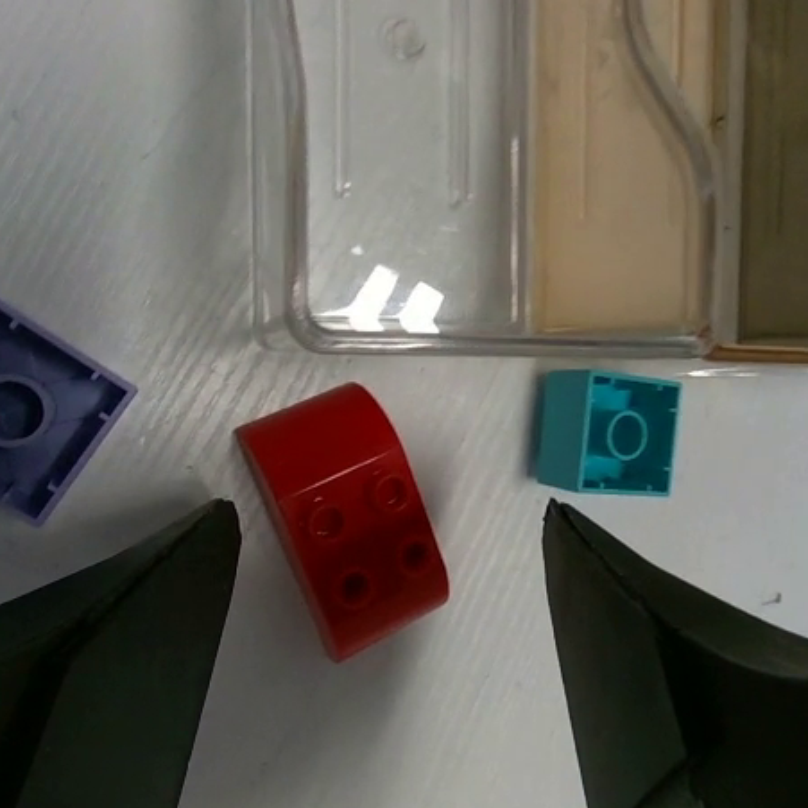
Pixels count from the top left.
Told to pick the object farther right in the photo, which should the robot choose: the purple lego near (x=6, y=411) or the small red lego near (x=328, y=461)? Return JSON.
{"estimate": "the small red lego"}

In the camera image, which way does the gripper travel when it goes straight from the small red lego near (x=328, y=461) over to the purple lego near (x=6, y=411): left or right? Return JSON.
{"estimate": "left"}

